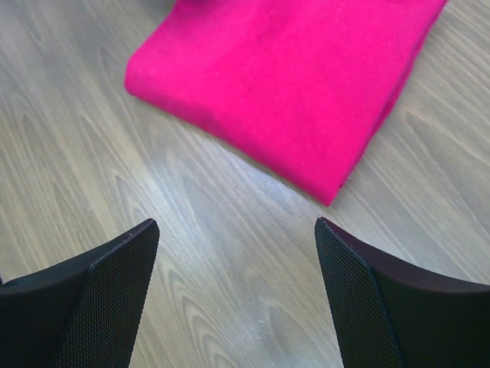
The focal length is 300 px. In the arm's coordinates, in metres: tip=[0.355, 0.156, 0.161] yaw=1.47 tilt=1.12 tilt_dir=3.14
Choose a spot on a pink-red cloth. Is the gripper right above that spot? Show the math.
Pink-red cloth: at (295, 80)
Where the gripper would land: (272, 241)
Offset right in the image ≈ 0.031 m
Offset up in the image ≈ 0.163 m
Image right, in the arm's axes = (cos(yaw), sin(yaw)) = (cos(1.47), sin(1.47)) = (0.101, 0.995)
Image up, in the arm's axes = (-sin(yaw), cos(yaw)) = (-0.995, 0.101)
Move = offset right × image right + offset up × image up = 0.031 × (0.101, 0.995) + 0.163 × (-0.995, 0.101) = (-0.159, 0.047) m
Target = tip + move = (0.355, 0.156) + (-0.159, 0.047) = (0.196, 0.203) m
Length of the move = √((-0.159)² + 0.047²) = 0.166 m
Lined up (within 0.02 m)? 0.166 ≥ 0.02, so no
